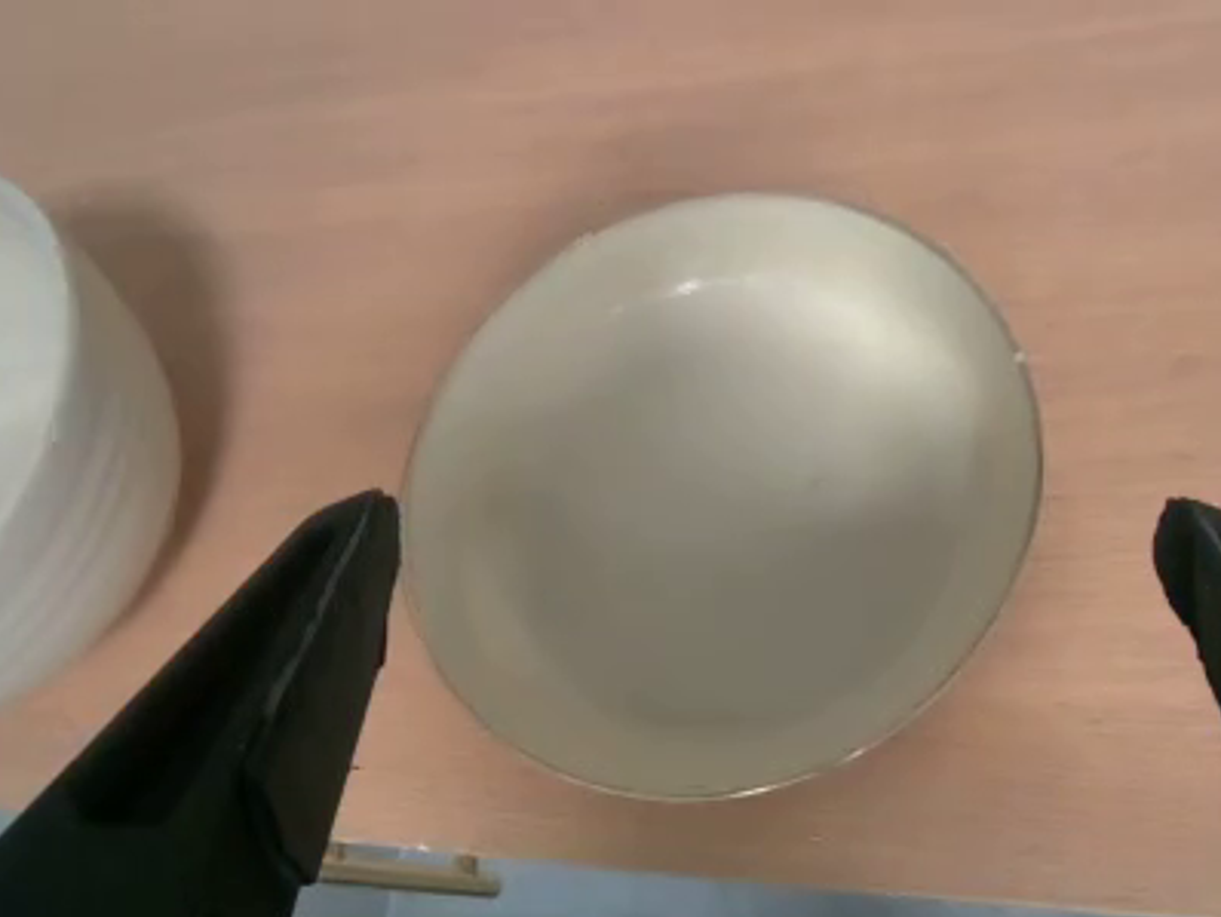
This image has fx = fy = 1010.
1. Please work out how wide the bowl at (725,464) is. [inches] Round it.
6 inches
2. How much distance separates the camera from the bowl at (725,464), in inches? Round it.
10 inches
